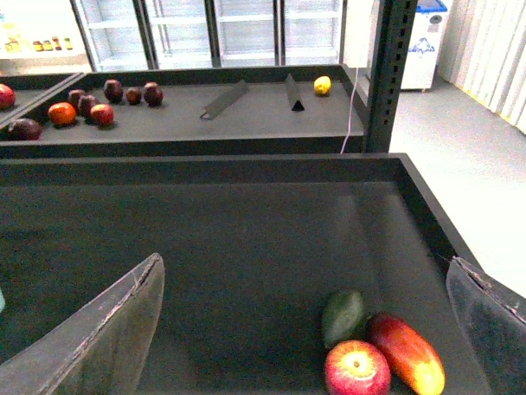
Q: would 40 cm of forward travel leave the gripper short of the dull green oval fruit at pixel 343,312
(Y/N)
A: N
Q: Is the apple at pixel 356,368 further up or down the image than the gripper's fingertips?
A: down
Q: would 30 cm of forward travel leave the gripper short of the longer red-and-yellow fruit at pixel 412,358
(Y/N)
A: N
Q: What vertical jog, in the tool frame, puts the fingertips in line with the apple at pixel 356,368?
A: down: 32.2 cm
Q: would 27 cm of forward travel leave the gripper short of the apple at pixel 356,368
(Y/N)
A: N
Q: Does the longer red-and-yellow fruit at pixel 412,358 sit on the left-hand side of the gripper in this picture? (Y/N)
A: N
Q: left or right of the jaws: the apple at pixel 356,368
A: right
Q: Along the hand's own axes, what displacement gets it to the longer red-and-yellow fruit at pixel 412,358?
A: right: 16.5 cm / down: 33.5 cm / forward: 19.7 cm
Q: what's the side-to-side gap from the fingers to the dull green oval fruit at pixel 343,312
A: right: 8.6 cm
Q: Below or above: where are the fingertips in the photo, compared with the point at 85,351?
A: above
